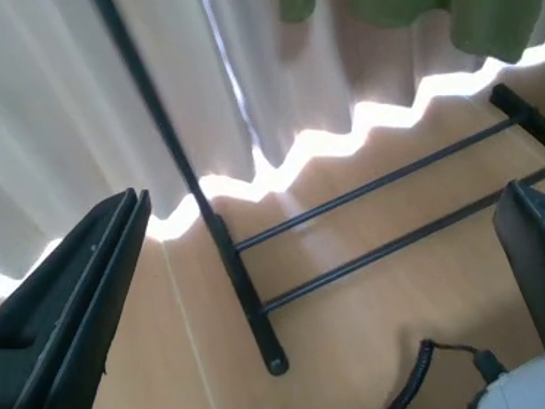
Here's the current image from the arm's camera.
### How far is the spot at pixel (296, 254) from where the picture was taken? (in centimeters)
About 99.3cm

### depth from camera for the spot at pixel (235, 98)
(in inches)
About 37.7in

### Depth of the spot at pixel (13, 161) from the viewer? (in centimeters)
About 89.7cm

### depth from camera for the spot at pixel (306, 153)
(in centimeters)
About 113.2cm

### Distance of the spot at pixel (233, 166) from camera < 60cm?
No

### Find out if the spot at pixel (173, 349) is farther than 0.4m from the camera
Yes

